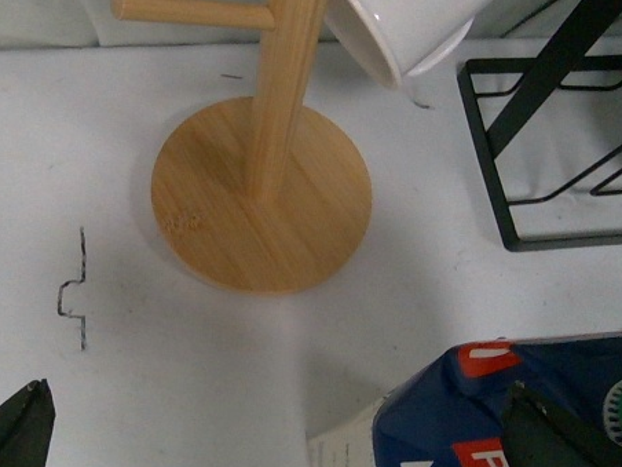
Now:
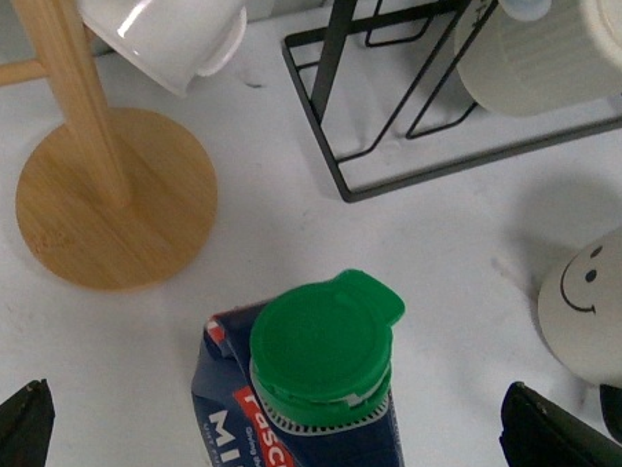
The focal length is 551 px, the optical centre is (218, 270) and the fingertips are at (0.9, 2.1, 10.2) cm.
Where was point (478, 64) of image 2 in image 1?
out of view
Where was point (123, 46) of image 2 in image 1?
[365, 7]
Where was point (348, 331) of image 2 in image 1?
out of view
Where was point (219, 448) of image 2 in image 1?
out of view
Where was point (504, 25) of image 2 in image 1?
out of view
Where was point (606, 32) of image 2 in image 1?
out of view
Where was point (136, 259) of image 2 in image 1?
[272, 261]
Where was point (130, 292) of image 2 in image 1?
[257, 296]
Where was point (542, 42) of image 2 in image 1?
out of view
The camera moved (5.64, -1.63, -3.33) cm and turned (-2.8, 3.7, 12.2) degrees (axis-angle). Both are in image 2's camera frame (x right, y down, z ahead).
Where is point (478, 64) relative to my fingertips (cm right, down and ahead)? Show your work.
Match in image 1: out of view, so can't triangulate
Depth ≈ 29.0 cm
Right of the camera ≈ 13.8 cm
Down from the camera ≈ -11.0 cm
From the fingertips = (right, down, depth) - fingertips = (13.8, -11.0, 29.0) - (0.9, 2.1, 10.2) = (12.9, -13.1, 18.8) cm
If I closed now, would that point be between the fingertips? no
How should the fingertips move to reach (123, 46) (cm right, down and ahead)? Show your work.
Match in image 1: (365, 7)
Lens distortion: small
With the camera's turn undone = (365, 7) rotated by (2.8, -3.7, -12.2) degrees = (269, -45)
Disparity in x = 269 - 123 = 146 px
Pixels from centre = 269 - 218 = 51 px
Depth = (focal length * move right - pixels from centre * move ahead) / disparity = (551 * 5.64 - 51 * (-3.33)) / 146 = (3107.64 - (-169.83)) / 146 = 3277.47 / 146 = 22.4 cm
Right of the camera = (x - centre x) * depth / focal length = (123 - 218) * 22.4 / 551 = -3.9 cm
Down from the camera = (y - centre y) * depth / focal length = (46 - 270) * 22.4 / 551 = -9.1 cm
From the fingertips = (right, down, depth) - fingertips = (-3.9, -9.1, 22.4) - (0.9, 2.1, 10.2) = (-4.8, -11.2, 12.2) cm
If I closed now, would that point be between the fingertips? no
